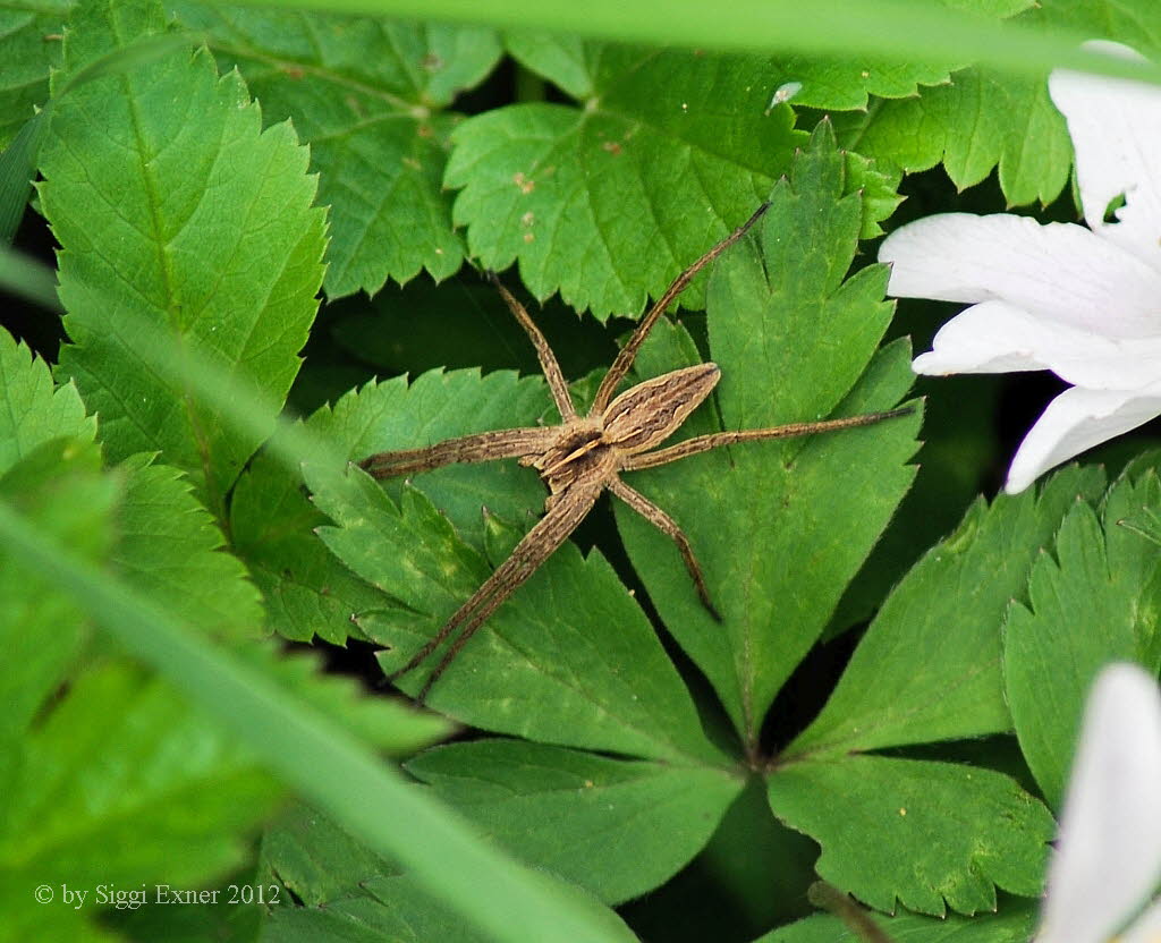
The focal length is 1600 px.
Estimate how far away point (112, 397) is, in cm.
10.5
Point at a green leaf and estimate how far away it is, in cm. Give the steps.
Pixel: (779, 486)
Endpoints: (742, 738), (825, 134)
Apparent span = √((825 − 742)² + (738 − 134)²) = 610 px
Real span ≈ 4.0 cm
Distance from the camera = focal length × real span / apparent span = 1600 × 4.0 / 610 = 10.5 cm
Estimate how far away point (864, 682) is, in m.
0.103
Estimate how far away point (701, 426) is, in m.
0.106
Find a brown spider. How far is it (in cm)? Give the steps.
Pixel: (591, 455)
Endpoints: (391, 677), (768, 203)
Apparent span = √((768 − 391)² + (677 − 203)²) = 606 px
Real span ≈ 4.0 cm
Distance from the camera = focal length × real span / apparent span = 1600 × 4.0 / 606 = 10.6 cm
